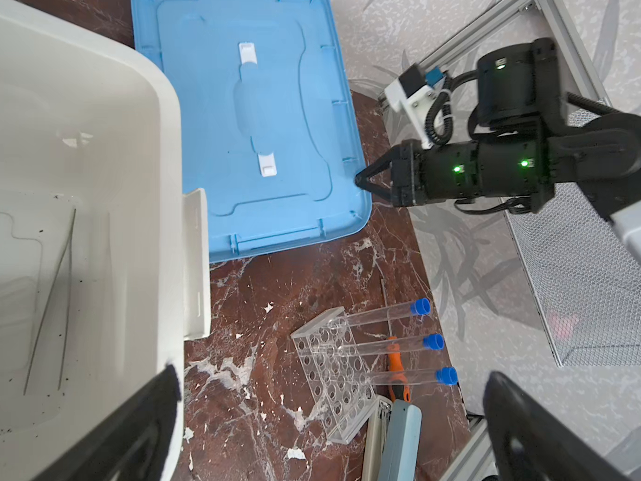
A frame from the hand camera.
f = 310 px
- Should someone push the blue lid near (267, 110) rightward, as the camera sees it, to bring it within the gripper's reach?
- yes
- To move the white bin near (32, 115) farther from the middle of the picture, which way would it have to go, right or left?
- left
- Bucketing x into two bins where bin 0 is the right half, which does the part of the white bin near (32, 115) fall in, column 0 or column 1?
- column 1
